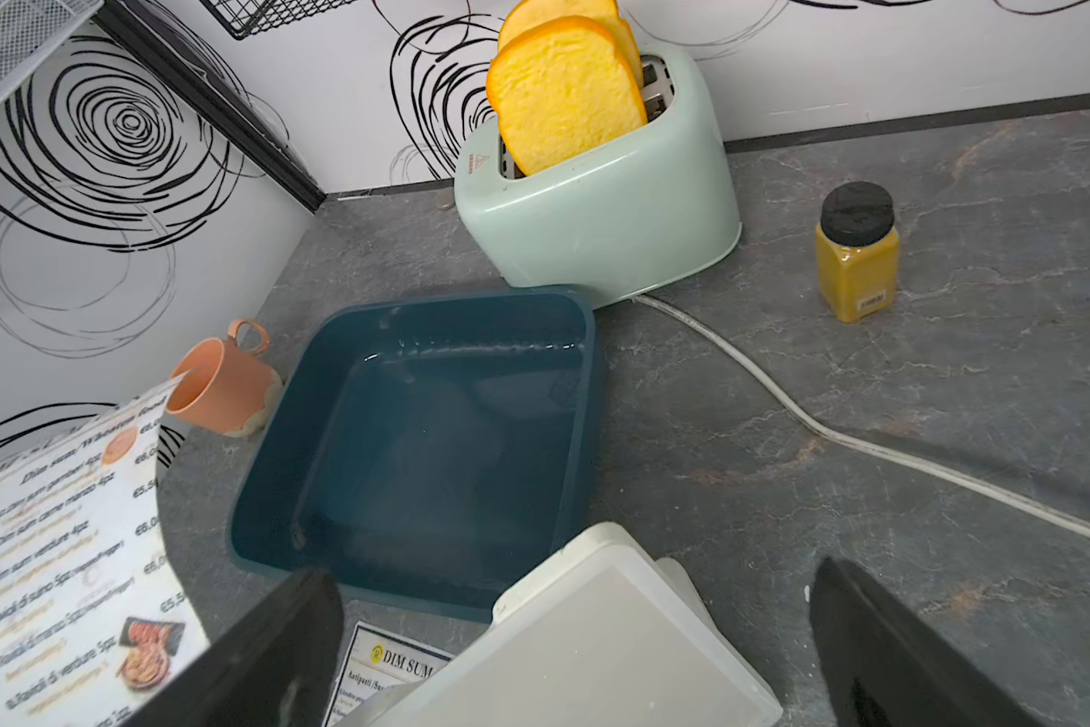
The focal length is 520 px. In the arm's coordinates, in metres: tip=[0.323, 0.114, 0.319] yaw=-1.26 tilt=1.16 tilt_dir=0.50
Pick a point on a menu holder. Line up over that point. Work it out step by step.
Menu holder: pixel (595, 652)
Where the gripper would land: (759, 677)
Gap right in the picture ≈ -0.053 m
Gap up in the picture ≈ 0.004 m
Picture right, in the arm's axes = (cos(yaw), sin(yaw)) = (cos(-1.26), sin(-1.26)) = (0.306, -0.952)
Picture up, in the arm's axes = (-sin(yaw), cos(yaw)) = (0.952, 0.306)
Move = gap right × picture right + gap up × picture up = -0.053 × (0.306, -0.952) + 0.004 × (0.952, 0.306) = (-0.012, 0.052) m
New position = tip + move = (0.323, 0.114) + (-0.012, 0.052) = (0.311, 0.166) m
Distance to move = √((-0.012)² + 0.052²) = 0.053 m
Already lined up (within 0.02 m)? 0.053 ≥ 0.02, so no
